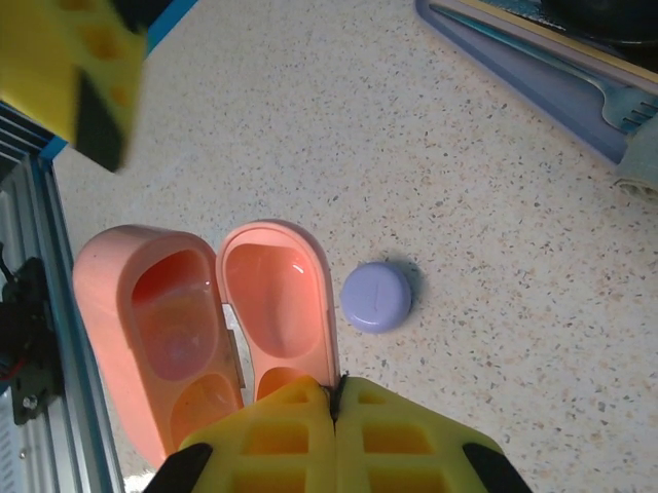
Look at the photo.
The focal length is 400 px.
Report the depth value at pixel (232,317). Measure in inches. 3.3 inches
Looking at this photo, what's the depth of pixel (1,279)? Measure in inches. 21.1 inches
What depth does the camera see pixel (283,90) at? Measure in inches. 15.7 inches
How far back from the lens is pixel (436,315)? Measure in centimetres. 26.6 centimetres
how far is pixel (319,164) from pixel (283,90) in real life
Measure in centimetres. 10.5 centimetres
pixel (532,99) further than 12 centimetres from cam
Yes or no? yes
